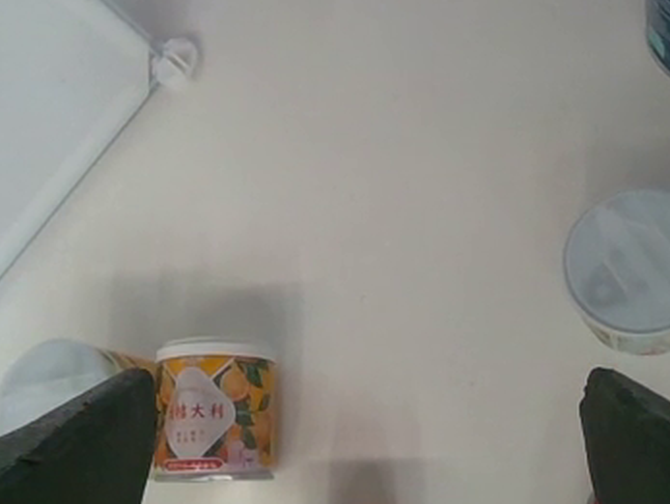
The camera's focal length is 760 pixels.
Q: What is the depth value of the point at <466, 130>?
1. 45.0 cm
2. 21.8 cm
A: 1
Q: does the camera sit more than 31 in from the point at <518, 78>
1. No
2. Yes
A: 1
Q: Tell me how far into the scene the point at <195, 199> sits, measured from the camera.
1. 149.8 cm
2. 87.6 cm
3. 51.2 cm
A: 3
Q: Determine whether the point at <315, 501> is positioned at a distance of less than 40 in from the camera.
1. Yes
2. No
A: 1
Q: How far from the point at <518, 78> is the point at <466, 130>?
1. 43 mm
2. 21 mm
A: 1
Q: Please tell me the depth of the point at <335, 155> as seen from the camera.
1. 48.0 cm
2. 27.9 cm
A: 1
